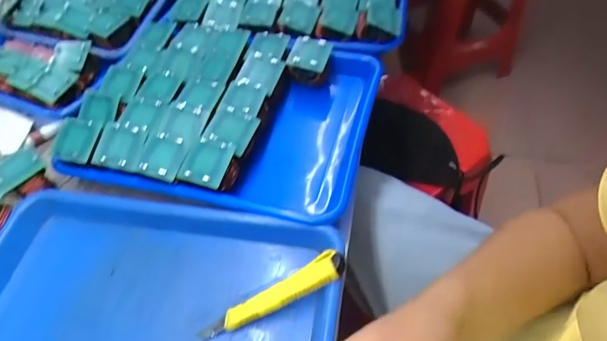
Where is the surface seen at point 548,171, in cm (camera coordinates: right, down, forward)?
(80.0, 0.4, 131.9)

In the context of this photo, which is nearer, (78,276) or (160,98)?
(78,276)

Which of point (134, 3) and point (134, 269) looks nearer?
point (134, 269)

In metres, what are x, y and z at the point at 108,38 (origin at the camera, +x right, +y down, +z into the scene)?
(-0.272, -0.185, 0.564)

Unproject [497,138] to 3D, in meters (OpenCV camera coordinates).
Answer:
(0.629, -0.102, 1.308)

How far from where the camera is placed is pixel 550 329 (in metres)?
0.33

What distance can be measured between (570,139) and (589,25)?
34.2 cm

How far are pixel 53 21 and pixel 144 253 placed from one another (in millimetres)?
410

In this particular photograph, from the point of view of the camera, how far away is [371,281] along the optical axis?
0.49m

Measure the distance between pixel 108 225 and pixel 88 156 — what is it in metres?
0.08

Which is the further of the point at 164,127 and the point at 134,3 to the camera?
the point at 134,3

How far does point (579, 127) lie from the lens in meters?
1.27

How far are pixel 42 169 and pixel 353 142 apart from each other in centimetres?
33.3

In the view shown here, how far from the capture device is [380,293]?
49.4cm

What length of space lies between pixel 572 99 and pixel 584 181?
0.28 metres

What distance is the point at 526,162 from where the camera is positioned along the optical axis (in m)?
1.31

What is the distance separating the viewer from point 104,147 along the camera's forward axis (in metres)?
0.42

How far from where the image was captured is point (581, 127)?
127.4 centimetres

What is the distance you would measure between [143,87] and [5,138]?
0.18 metres

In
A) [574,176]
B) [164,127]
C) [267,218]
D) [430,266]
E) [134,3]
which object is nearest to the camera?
[267,218]

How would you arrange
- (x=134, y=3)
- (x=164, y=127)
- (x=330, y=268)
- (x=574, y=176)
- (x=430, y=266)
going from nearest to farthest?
(x=330, y=268) < (x=164, y=127) < (x=430, y=266) < (x=134, y=3) < (x=574, y=176)

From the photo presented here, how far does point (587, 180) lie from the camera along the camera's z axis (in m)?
1.31

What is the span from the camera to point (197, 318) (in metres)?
0.35
